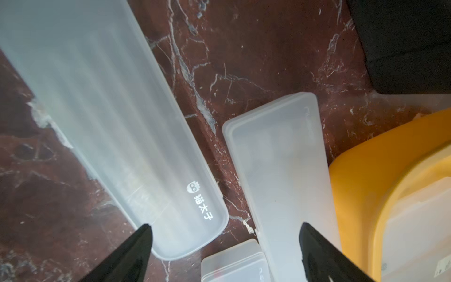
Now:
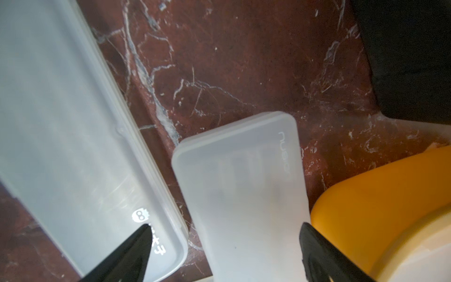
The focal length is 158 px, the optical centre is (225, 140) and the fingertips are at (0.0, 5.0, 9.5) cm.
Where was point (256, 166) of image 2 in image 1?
[288, 136]
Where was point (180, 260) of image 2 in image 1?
[223, 225]
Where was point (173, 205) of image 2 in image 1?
[214, 180]
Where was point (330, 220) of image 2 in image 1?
[344, 179]
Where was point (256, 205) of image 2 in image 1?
[288, 169]
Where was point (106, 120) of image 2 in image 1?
[160, 110]
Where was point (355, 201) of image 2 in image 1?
[361, 161]
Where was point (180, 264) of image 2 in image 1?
[222, 229]
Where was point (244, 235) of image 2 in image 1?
[280, 194]
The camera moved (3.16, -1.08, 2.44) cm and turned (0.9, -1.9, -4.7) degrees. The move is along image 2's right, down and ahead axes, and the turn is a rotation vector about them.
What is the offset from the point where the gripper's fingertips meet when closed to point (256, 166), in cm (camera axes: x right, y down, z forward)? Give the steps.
Same point in image 1: (288, 136)
Lens distortion: small
With the camera's turn undone = (288, 136) rotated by (-0.9, 1.9, 4.7) degrees = (294, 144)
Shift in x = 294 - 256 = 38 px
Pixels from centre = 294 - 225 = 69 px
Depth = (focal length × move right - pixels from centre × move ahead) / shift = (158 × 3.16 - 69 × 2.44) / 38 = (499.28 - 168.36) / 38 = 330.92 / 38 = 8.7 cm
Right of the camera = (x - centre x) × depth / focal length = (256 - 225) × 8.7 / 158 = 1.7 cm
Down from the camera = (y - centre y) × depth / focal length = (166 - 140) × 8.7 / 158 = 1.4 cm
From the fingertips = (right, down, depth) - fingertips = (1.7, 1.4, 8.7) - (0.0, 5.0, 9.5) = (1.7, -3.6, -0.8) cm
Between the fingers? no
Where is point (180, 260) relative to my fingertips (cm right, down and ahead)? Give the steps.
Same point in image 1: (223, 225)
Lens distortion: small
With the camera's turn undone = (223, 225) rotated by (-0.9, 1.9, 4.7) degrees = (221, 228)
Shift in x = 221 - 180 = 41 px
Pixels from centre = 221 - 225 = -4 px
Depth = (focal length × move right - pixels from centre × move ahead) / shift = (158 × 3.16 - (-4) × 2.44) / 41 = (499.28 - (-9.76)) / 41 = 509.04 / 41 = 12.4 cm
Right of the camera ≈ -3.5 cm
Down from the camera ≈ 8.8 cm
From the fingertips = (right, down, depth) - fingertips = (-3.5, 8.8, 12.4) - (0.0, 5.0, 9.5) = (-3.5, 3.8, 2.9) cm
Between the fingers? no
